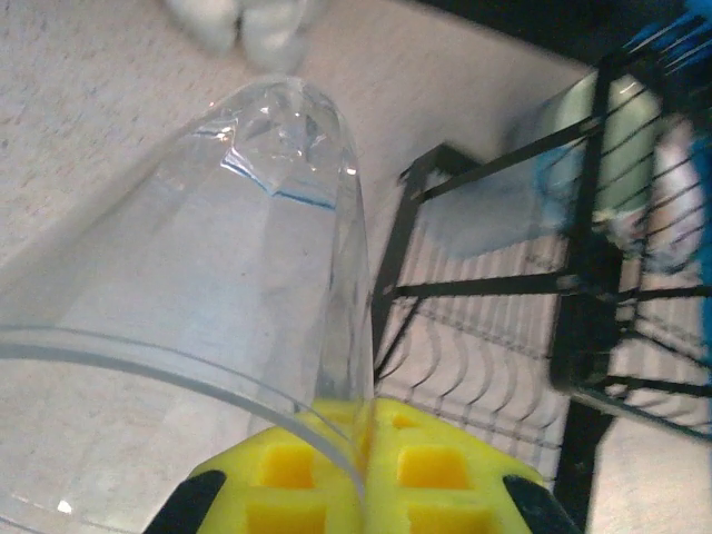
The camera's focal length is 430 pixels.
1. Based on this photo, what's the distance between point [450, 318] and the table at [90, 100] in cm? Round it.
40 centimeters.
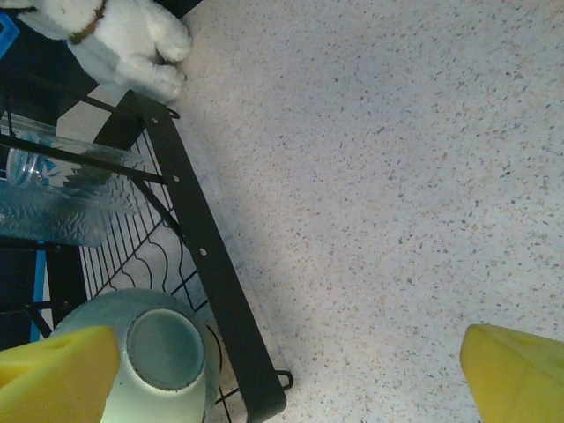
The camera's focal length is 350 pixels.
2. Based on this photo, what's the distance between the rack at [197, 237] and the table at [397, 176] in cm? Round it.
19 centimeters.
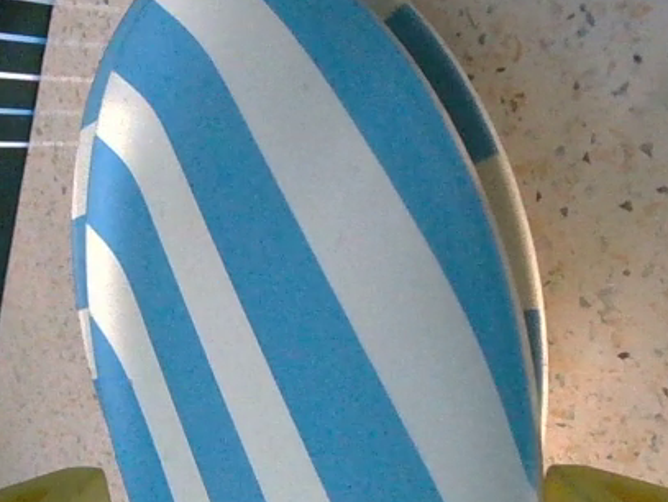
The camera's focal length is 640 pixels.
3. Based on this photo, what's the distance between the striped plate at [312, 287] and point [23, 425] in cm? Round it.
29 centimeters.
